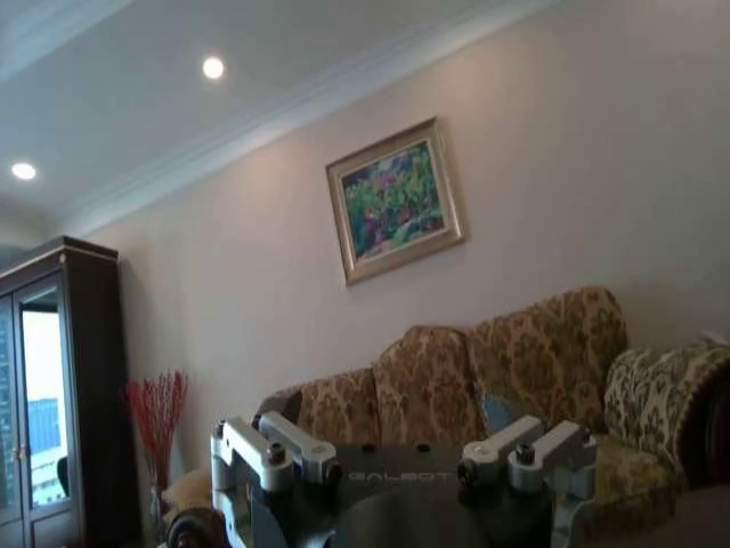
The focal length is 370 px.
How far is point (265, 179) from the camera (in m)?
2.687
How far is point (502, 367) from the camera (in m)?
1.856
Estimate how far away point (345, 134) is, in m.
2.573
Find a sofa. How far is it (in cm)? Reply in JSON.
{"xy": [479, 377], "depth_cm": 189.6}
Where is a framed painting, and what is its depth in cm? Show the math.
Position in the image: (396, 200)
Edges: (335, 222), (450, 179)
Size in pixels = √((450 − 335)² + (222 − 179)²) = 123 px
Physical size ≈ 77.8 cm
Distance = focal length × physical size / size in pixels = 370 × 77.8 / 123 = 234.0 cm
